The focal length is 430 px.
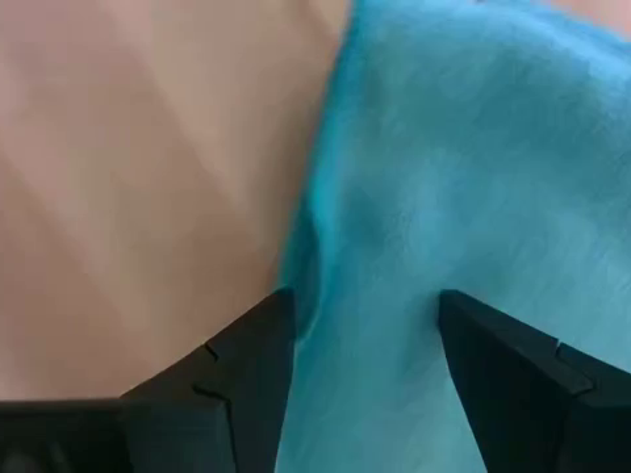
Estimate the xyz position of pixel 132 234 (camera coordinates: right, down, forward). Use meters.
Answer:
(-0.051, -0.001, 0.122)

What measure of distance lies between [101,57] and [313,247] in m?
0.078

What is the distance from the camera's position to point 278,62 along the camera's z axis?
118 mm

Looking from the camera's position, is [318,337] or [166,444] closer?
[166,444]

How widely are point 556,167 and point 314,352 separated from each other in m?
0.081

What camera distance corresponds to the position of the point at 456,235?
11.1 cm

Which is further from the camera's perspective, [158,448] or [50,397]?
[50,397]

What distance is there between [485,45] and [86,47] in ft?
0.349

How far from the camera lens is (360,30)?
0.109m

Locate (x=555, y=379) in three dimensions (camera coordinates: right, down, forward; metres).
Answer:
(0.036, 0.022, 0.062)

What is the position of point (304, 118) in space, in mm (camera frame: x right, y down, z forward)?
(-3, -33, 119)

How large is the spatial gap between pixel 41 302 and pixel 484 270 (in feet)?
0.402

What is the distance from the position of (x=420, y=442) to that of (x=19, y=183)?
0.131 meters

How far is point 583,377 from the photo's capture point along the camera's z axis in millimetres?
63

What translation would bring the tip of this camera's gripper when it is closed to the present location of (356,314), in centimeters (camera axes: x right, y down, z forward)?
(-0.6, 0.2, 0.4)

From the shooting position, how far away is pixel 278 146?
0.392 ft

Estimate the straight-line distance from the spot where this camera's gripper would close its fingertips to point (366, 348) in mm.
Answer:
13

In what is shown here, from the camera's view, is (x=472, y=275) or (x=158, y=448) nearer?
(x=158, y=448)

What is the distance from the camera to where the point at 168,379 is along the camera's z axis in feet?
0.204

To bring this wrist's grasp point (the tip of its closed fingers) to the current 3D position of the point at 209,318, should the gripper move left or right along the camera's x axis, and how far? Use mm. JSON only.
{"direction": "left", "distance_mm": 47}

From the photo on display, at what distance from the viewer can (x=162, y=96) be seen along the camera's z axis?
0.392 ft

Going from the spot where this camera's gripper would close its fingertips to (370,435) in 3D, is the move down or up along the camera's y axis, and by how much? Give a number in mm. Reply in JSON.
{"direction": "down", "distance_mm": 36}

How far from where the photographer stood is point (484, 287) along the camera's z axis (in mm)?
112

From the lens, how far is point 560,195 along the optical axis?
0.360 ft

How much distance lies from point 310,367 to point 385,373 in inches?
0.79
